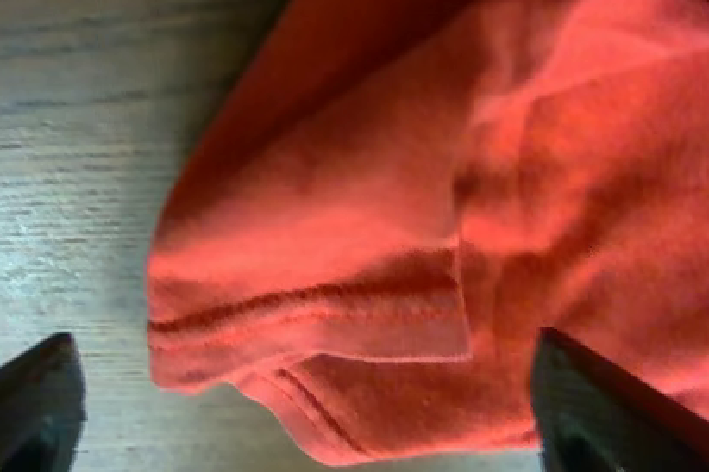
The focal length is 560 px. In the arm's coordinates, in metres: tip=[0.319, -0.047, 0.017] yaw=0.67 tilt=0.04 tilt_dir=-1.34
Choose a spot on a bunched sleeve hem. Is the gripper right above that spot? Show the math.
Bunched sleeve hem: pixel (326, 317)
Where the gripper would land: (308, 290)
Error right in the image ~ 0.004 m
Error up in the image ~ -0.007 m
Image right, in the arm's axes = (cos(yaw), sin(yaw)) = (cos(0.67), sin(0.67)) = (0.784, 0.621)
Image up, in the arm's axes = (-sin(yaw), cos(yaw)) = (-0.621, 0.784)
Move = error right * image right + error up * image up = 0.004 * (0.784, 0.621) + (-0.007) * (-0.621, 0.784) = (0.007, -0.003) m
Goal = tip + move = (0.319, -0.047) + (0.007, -0.003) = (0.326, -0.050) m
Distance to move = sqrt(0.007**2 + (-0.003)**2) = 0.008 m
Lined up (within 0.02 m)? 0.008 < 0.02, so yes
